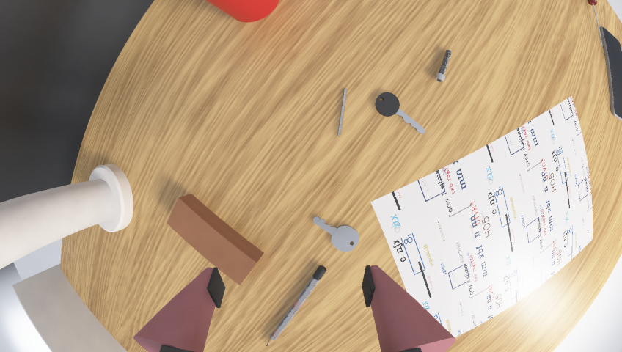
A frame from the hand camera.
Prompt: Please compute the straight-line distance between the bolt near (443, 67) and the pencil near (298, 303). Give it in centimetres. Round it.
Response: ~27 centimetres.

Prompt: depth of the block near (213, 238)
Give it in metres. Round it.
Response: ~0.22 metres.

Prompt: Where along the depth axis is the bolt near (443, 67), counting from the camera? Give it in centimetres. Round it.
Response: ~19 centimetres.

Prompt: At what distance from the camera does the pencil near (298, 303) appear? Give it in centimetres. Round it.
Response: ~23 centimetres.

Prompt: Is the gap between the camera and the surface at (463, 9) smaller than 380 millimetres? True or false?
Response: True.

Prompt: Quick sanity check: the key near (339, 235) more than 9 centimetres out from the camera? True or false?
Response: True.

